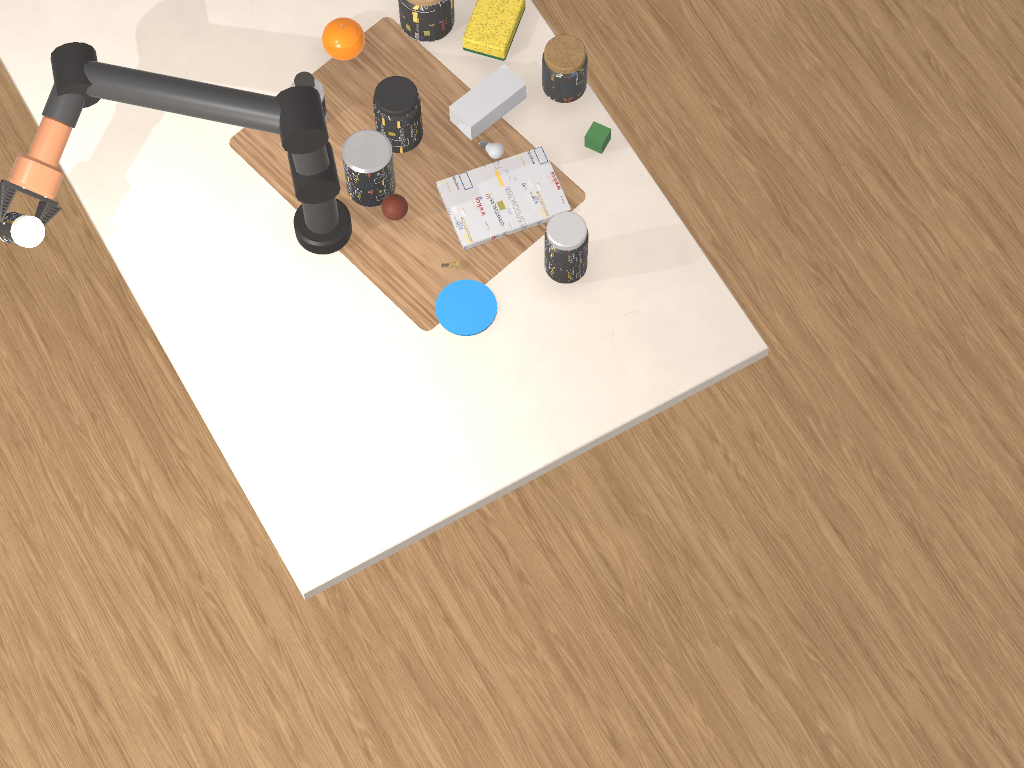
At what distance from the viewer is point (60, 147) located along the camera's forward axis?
340.3 cm

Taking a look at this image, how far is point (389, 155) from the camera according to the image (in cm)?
352.5

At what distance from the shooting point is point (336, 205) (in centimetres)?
353.1

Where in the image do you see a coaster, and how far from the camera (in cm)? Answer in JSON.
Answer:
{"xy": [466, 307], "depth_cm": 353.7}

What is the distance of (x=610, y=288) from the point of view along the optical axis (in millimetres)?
3552

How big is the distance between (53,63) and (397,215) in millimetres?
545

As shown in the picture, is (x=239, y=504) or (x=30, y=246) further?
(x=239, y=504)

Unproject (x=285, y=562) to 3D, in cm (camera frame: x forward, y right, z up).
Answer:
(338.2, -31.7, -25.0)

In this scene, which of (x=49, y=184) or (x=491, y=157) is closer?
(x=49, y=184)

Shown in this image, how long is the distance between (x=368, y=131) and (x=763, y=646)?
1269mm

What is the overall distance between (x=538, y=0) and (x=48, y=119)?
5.356ft

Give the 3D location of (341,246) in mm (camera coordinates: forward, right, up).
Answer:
(3575, -253, 204)

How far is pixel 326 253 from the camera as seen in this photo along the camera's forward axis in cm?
357.4

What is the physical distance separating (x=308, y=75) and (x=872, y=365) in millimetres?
1379

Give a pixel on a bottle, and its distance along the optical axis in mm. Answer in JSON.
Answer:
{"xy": [21, 230], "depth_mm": 3346}

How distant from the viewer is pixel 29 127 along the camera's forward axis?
470.2 centimetres

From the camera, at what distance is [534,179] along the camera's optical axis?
361.7 cm

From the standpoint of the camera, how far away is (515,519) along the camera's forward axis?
4348 millimetres
